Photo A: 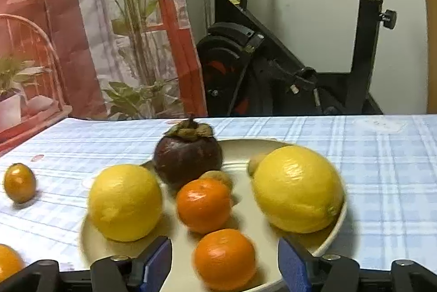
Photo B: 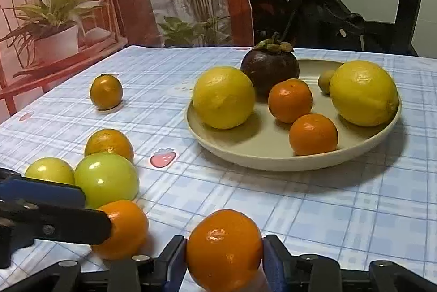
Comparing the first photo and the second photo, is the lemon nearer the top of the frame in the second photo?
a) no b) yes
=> b)
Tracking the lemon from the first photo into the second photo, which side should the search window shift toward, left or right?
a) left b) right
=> b)
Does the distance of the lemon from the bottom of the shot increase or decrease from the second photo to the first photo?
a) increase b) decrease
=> b)
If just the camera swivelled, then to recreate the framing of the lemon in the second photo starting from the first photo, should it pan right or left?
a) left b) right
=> a)
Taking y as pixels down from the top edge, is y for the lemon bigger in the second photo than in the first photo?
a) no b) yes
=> a)
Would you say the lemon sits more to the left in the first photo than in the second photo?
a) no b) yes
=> b)
